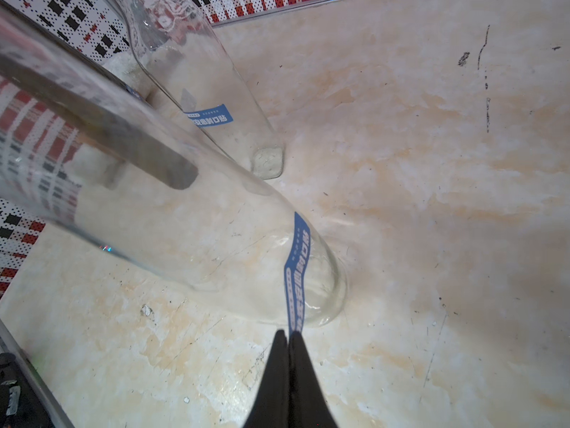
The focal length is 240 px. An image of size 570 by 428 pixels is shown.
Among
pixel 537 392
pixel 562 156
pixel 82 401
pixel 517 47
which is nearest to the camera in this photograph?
pixel 537 392

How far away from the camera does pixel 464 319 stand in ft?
0.68

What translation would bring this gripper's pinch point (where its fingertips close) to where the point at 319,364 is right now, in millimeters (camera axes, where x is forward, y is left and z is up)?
(141, -34, -87)

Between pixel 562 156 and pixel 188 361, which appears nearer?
pixel 562 156

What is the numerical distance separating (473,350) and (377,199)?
0.15 meters

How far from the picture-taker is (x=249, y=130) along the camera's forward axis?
0.853 ft

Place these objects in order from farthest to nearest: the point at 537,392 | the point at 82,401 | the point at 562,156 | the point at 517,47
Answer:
the point at 82,401 → the point at 517,47 → the point at 562,156 → the point at 537,392

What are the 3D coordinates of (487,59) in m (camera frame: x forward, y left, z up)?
(0.278, -0.234, 0.166)

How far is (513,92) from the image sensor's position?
0.837 ft

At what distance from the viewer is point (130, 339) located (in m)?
0.33

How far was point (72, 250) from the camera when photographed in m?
0.46

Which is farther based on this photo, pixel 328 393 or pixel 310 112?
pixel 310 112

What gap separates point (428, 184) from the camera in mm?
256

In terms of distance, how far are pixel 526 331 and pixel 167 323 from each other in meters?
0.37

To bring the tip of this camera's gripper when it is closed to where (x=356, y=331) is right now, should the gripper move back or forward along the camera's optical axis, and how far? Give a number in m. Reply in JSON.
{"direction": "forward", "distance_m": 0.138}

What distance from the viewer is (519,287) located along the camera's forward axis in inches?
7.93

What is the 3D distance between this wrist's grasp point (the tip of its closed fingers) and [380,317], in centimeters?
16.9

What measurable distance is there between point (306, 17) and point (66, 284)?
634mm

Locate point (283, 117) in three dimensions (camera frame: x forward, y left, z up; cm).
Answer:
(36.9, 0.3, 13.9)

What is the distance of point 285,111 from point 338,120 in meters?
0.09

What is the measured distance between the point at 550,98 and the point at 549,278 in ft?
0.55

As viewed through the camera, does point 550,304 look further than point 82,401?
No

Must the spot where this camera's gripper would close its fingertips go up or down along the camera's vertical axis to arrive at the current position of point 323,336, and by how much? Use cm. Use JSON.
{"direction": "down", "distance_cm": 6.5}

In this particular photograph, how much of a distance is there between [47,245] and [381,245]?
668 millimetres

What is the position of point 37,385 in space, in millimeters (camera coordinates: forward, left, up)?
(370, 386, -249)

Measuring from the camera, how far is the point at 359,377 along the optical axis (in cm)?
22.1

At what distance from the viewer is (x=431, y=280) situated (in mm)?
226
